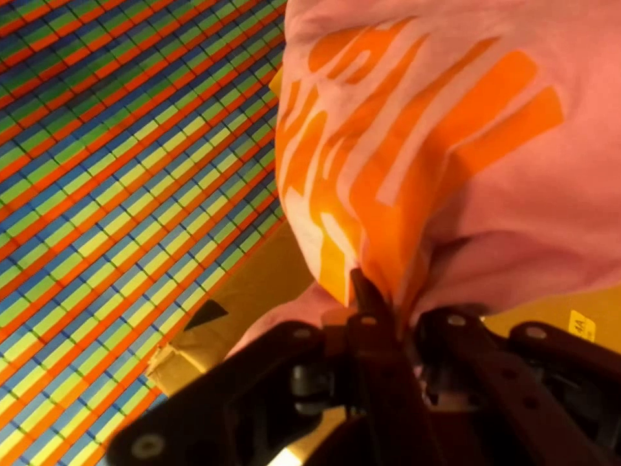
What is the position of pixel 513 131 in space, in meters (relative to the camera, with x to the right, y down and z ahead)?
(0.053, -0.027, 0.126)

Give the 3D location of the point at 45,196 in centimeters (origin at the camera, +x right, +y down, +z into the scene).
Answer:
(-38.4, -5.3, 67.9)

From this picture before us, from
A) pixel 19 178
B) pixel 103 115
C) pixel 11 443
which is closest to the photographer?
pixel 11 443

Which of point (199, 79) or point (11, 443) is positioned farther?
point (199, 79)

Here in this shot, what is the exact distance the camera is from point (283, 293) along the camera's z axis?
0.298m

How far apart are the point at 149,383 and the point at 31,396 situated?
0.498 feet

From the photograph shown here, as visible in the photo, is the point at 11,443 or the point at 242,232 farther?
the point at 242,232

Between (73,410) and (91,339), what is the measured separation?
96 millimetres

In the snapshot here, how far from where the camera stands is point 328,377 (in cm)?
12.1

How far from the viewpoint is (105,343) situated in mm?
674

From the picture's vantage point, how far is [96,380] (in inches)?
25.98

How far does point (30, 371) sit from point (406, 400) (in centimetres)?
68.4

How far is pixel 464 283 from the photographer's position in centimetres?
13.6

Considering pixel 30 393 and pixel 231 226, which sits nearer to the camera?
pixel 30 393

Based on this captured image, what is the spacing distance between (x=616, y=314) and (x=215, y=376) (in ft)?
1.341

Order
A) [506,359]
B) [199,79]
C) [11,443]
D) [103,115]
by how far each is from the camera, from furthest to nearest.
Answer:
1. [199,79]
2. [103,115]
3. [11,443]
4. [506,359]

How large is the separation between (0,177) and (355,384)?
726 mm

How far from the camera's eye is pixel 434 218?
133 millimetres

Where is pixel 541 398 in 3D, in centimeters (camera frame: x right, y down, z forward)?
(4.4, 3.1, 9.1)

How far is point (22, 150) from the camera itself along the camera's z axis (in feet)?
2.224

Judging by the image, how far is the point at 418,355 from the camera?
14.3 cm

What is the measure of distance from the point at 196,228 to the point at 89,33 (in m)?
0.355

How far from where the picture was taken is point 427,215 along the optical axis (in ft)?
0.430
